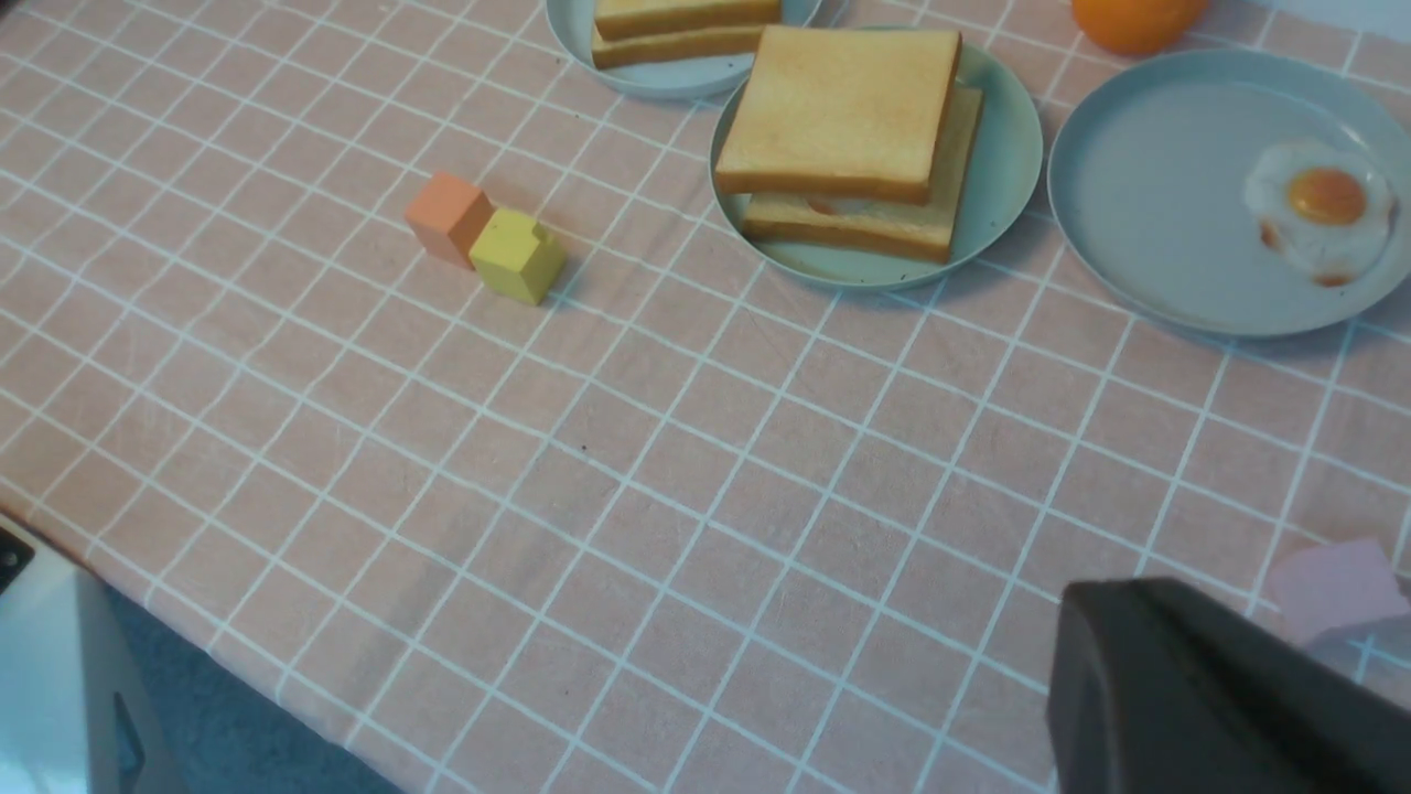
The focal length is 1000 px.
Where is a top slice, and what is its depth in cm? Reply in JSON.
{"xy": [835, 130], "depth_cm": 54.5}
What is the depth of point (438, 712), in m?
0.477
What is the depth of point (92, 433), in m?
0.578
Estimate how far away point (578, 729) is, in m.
0.465
